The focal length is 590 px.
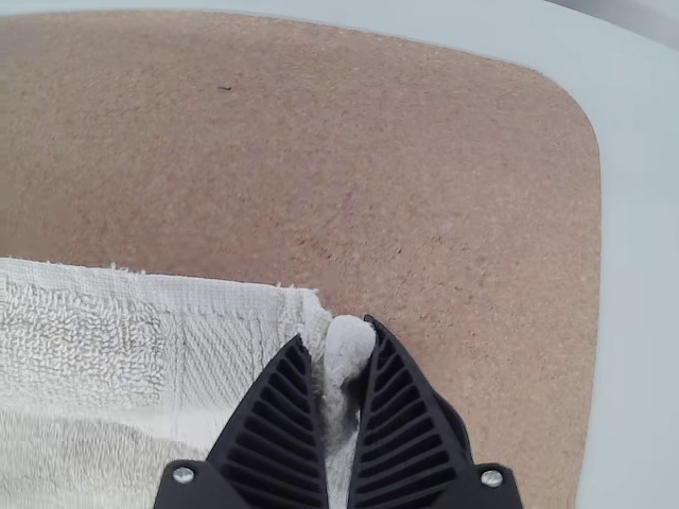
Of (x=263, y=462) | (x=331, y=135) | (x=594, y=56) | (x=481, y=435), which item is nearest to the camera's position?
(x=263, y=462)

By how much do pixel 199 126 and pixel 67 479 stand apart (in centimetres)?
15.8

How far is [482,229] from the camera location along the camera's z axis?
0.782 ft

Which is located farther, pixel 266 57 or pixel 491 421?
pixel 266 57

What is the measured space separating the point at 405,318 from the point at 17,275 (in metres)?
0.153

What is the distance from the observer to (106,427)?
0.630 ft

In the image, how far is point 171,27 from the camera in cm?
25.0

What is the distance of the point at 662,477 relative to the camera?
8.69 inches

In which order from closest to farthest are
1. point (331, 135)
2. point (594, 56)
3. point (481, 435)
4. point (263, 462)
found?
point (263, 462) → point (481, 435) → point (331, 135) → point (594, 56)

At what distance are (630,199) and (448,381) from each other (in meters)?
0.128

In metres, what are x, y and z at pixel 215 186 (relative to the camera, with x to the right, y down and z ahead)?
(-0.054, -0.033, 0.233)

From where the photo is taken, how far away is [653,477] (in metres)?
0.221

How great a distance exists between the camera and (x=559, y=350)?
0.230 meters

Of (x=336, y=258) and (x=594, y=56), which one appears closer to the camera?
(x=336, y=258)

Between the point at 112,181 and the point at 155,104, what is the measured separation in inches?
1.58

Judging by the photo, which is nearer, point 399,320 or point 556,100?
point 399,320

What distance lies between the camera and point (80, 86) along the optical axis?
0.239 metres

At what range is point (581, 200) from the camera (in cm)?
24.6

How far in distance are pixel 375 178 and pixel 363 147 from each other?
0.015m

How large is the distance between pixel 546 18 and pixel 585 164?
0.092 m

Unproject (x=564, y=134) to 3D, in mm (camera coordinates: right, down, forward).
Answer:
(103, -63, 254)

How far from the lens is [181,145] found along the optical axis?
236 mm

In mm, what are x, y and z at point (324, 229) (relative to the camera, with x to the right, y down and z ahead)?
(-9, -15, 233)
